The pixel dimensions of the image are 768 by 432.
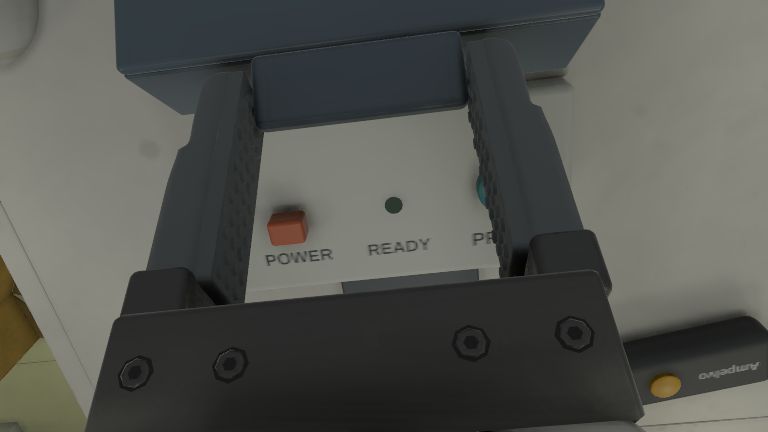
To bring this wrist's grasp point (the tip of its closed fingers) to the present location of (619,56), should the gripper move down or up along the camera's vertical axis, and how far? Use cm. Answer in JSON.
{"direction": "up", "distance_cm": 5.6}

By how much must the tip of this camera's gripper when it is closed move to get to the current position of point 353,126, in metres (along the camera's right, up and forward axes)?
(-0.007, 0.005, 0.093)

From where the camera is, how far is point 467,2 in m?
0.120

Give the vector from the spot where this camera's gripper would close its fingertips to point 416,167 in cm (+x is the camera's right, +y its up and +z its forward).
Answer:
(2.0, -1.1, 10.1)

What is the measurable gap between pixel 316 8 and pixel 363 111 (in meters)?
0.027

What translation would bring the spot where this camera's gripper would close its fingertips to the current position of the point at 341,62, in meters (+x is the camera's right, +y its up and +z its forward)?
(-0.004, 0.003, -0.005)

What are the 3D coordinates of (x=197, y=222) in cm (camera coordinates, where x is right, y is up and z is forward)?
(-3.4, -0.1, 9.6)

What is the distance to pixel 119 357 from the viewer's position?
7.1 centimetres

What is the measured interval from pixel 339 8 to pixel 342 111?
2.5 cm

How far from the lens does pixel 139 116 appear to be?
306 millimetres

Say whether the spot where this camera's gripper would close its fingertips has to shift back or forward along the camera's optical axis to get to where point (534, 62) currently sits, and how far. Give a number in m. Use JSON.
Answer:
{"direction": "forward", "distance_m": 0.018}

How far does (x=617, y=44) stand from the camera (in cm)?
28.5

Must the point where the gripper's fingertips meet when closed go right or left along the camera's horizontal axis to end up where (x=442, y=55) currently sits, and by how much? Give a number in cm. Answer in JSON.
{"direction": "right", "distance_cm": 1.9}

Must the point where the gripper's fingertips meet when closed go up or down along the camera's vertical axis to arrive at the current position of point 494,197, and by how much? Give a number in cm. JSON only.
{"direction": "down", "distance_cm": 2.9}

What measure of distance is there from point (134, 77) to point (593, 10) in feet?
0.362

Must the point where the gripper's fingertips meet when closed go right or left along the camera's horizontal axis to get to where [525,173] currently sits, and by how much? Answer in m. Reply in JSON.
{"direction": "right", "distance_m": 0.031}

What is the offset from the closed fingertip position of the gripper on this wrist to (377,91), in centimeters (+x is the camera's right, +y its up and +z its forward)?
(0.4, -0.4, -0.7)

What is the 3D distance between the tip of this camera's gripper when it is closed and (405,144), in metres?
0.098

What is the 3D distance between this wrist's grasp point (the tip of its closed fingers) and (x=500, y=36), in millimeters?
36

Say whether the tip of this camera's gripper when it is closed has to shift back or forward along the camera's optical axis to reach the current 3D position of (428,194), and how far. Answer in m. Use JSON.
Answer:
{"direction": "forward", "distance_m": 0.107}
